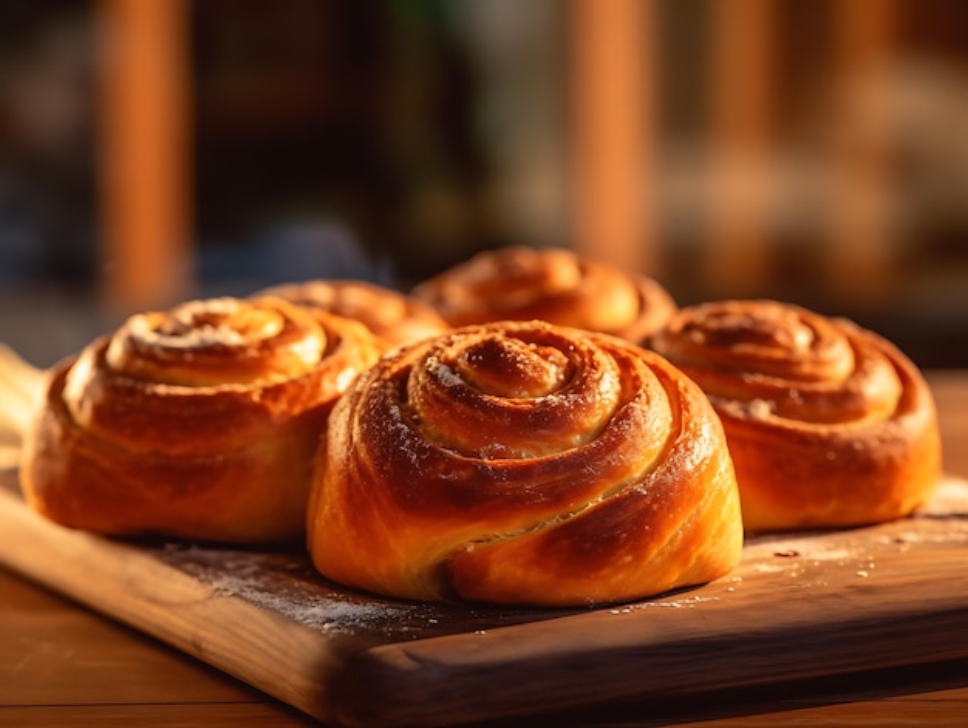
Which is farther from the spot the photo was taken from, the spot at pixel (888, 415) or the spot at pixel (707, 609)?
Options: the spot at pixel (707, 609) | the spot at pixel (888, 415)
the spot at pixel (888, 415)

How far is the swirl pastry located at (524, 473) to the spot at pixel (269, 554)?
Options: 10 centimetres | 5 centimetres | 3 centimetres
10 centimetres

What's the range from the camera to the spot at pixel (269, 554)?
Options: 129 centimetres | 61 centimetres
61 centimetres

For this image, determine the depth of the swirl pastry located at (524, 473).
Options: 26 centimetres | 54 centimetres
54 centimetres

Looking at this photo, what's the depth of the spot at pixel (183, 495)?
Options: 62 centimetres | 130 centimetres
62 centimetres

